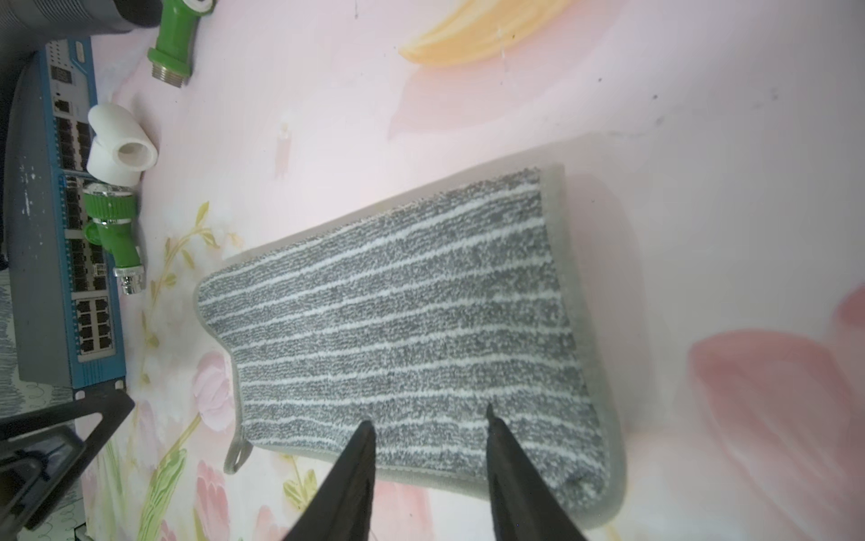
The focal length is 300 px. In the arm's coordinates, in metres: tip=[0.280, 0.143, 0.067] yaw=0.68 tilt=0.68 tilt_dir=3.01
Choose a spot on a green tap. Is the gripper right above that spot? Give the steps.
Green tap: at (109, 201)
Where the gripper would land: (482, 387)
Offset right in the picture ≈ -0.403 m
Offset up in the picture ≈ 0.115 m
Picture right, in the arm's axes = (cos(yaw), sin(yaw)) = (cos(0.68), sin(0.68)) = (0.778, 0.629)
Picture up, in the arm's axes = (-sin(yaw), cos(yaw)) = (-0.629, 0.778)
Move = offset right × picture right + offset up × picture up = -0.403 × (0.778, 0.629) + 0.115 × (-0.629, 0.778) = (-0.386, -0.164) m
Target = tip + move = (0.280, 0.143) + (-0.386, -0.164) = (-0.106, -0.021) m
Distance to move = √((-0.386)² + (-0.164)²) = 0.419 m
Lined up (within 0.02 m)? 0.419 ≥ 0.02, so no
